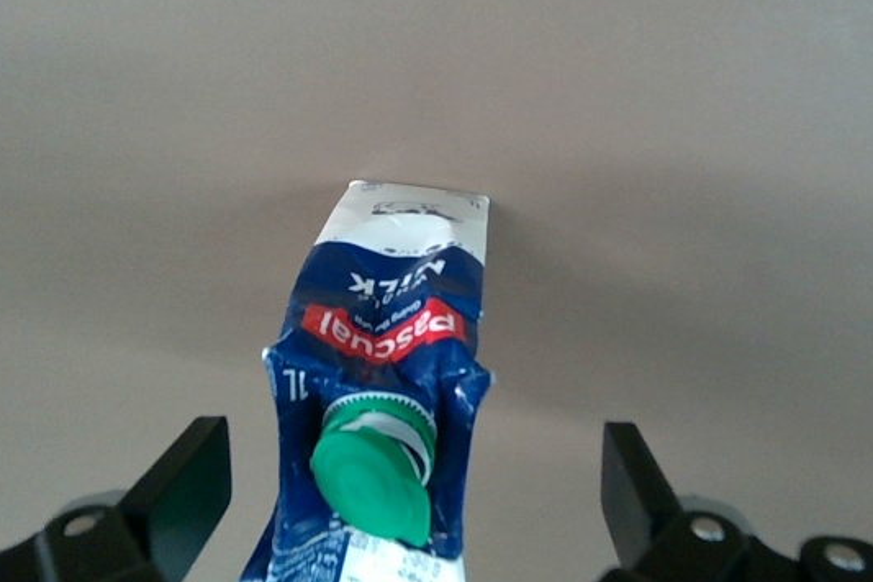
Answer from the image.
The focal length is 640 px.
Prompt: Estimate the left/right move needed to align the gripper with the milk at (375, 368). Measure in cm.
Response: Approximately 1.4 centimeters to the left.

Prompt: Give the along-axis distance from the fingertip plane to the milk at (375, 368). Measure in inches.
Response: Estimated 0.6 inches.

